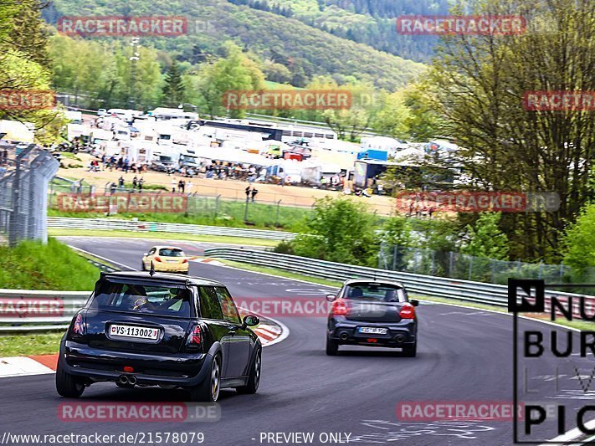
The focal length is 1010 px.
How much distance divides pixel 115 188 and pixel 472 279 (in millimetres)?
39300

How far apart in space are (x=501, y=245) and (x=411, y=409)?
3547cm

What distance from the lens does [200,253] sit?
59203mm

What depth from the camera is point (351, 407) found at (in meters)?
11.0

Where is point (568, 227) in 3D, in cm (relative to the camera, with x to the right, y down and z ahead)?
(1304, 20, 4834)

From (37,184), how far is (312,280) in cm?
2426

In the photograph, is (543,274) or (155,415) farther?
(543,274)

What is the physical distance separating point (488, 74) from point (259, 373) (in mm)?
38536

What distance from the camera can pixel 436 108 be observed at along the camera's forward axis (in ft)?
162

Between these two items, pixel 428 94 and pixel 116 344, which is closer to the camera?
pixel 116 344

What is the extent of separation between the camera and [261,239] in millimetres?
75711

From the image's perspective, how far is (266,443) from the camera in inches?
321

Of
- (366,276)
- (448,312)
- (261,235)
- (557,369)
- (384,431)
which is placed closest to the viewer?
(384,431)

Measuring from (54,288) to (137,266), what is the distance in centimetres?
2289

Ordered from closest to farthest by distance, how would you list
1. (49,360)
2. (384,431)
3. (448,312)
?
(384,431)
(49,360)
(448,312)

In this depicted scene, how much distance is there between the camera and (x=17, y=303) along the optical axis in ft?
55.9

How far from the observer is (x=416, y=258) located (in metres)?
42.5

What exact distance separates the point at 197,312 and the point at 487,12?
40.7 m

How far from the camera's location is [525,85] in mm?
48009

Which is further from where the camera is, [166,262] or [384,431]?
[166,262]

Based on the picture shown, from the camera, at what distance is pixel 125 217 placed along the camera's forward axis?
75104 millimetres

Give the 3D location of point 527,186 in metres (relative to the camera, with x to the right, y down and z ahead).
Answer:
(11.22, -1.80, 49.04)

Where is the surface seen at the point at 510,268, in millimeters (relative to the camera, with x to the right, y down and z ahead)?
(8190, 1741, 38749)
